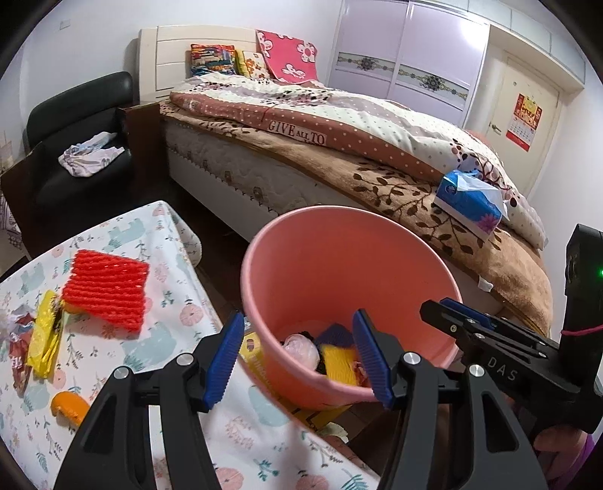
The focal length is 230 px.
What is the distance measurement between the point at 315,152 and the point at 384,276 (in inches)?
13.33

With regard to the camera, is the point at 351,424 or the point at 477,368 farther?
the point at 351,424

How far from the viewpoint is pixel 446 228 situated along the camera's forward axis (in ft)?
1.193

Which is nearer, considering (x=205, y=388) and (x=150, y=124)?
(x=205, y=388)

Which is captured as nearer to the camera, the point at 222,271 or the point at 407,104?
the point at 222,271

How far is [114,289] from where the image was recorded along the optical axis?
157mm

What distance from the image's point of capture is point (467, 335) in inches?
4.37

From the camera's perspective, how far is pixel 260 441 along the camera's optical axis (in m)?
0.121

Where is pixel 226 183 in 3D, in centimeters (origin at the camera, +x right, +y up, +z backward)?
(-25.7, 25.1, -75.7)

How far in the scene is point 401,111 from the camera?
531 millimetres

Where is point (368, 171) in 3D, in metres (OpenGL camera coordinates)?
(0.146, 0.180, -0.457)

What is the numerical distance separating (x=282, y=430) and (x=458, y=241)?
40.2cm

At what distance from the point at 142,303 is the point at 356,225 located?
0.259 meters

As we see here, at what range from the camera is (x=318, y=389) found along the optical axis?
0.440 ft

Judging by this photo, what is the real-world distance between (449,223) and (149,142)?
122.9 cm

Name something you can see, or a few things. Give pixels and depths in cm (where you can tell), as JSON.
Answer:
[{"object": "floral tablecloth", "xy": [166, 339], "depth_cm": 16.6}, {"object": "orange scrap", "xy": [69, 404]}, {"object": "pink bin", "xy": [263, 240], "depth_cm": 22.5}, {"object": "yellow wrapper", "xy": [43, 340]}, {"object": "red foam net", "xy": [108, 288]}]

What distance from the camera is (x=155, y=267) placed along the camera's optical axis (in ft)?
0.699

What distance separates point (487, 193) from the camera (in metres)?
0.284
